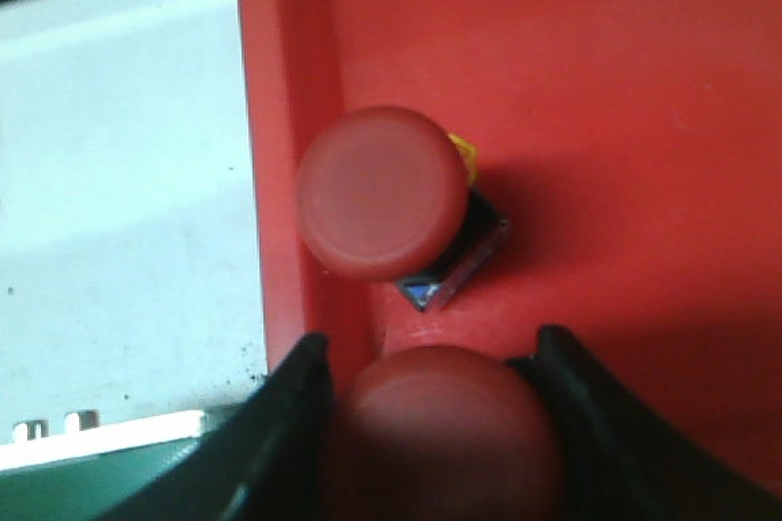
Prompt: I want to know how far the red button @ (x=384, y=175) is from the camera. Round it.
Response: 6in.

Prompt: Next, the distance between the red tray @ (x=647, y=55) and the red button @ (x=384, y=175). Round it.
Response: 5in.

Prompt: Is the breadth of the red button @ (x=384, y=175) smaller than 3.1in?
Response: Yes.

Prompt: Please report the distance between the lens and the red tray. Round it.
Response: 9in.

